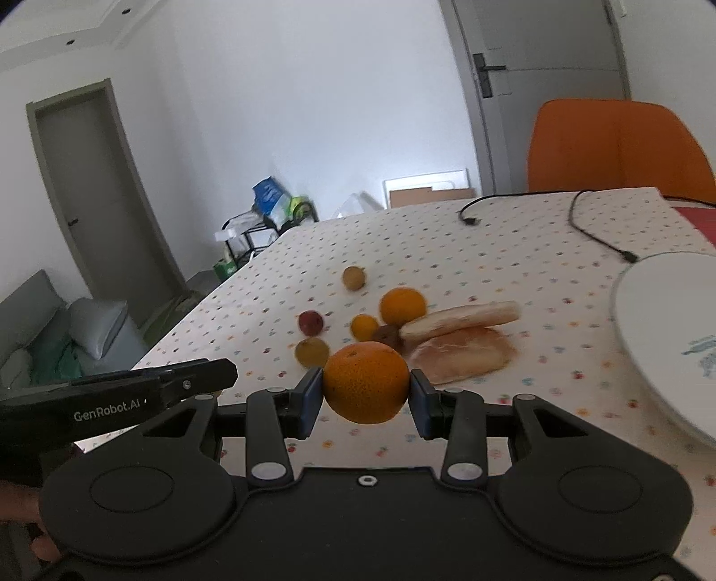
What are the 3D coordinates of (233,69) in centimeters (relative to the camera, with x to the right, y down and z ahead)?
(-82.1, -138.4, 157.6)

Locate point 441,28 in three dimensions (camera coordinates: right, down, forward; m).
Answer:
(0.346, -1.270, 1.184)

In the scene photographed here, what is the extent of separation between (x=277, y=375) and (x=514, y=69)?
1622 mm

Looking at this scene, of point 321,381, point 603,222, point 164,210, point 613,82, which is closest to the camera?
point 321,381

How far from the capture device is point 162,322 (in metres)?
2.19

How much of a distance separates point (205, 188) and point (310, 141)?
93.9cm

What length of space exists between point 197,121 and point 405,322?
2.31 metres

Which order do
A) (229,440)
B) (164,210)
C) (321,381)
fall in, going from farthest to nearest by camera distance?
(164,210)
(229,440)
(321,381)

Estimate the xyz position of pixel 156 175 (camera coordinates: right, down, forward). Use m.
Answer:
(-1.620, -0.921, 2.072)

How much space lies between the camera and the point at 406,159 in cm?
162.8

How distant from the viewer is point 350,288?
0.35 meters

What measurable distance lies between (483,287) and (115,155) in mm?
2789

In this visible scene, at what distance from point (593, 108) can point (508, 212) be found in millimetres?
425

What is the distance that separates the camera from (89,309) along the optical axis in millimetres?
1268

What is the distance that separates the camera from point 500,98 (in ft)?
4.20

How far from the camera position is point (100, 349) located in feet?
3.73

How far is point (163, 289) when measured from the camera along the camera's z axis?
237.8 centimetres

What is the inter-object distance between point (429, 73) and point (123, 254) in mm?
2400

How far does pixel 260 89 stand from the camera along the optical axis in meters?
1.62

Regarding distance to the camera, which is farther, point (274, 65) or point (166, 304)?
point (166, 304)

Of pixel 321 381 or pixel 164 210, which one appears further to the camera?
pixel 164 210

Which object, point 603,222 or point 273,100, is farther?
point 273,100

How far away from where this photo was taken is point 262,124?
1745 millimetres
